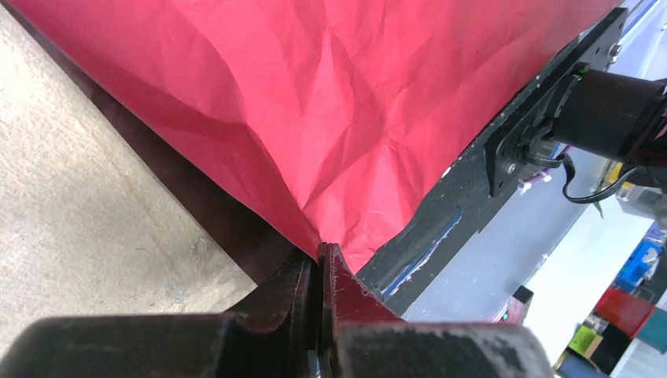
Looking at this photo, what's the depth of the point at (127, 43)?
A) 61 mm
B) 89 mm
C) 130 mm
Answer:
B) 89 mm
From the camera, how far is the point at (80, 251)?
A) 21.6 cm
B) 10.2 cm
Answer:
B) 10.2 cm
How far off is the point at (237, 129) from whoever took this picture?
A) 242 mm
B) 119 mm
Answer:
B) 119 mm
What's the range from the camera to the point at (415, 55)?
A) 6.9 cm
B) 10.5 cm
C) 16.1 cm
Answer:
C) 16.1 cm
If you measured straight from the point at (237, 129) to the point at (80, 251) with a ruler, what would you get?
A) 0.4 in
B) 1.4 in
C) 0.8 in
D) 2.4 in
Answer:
D) 2.4 in
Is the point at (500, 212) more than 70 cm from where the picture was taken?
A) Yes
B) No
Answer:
B) No
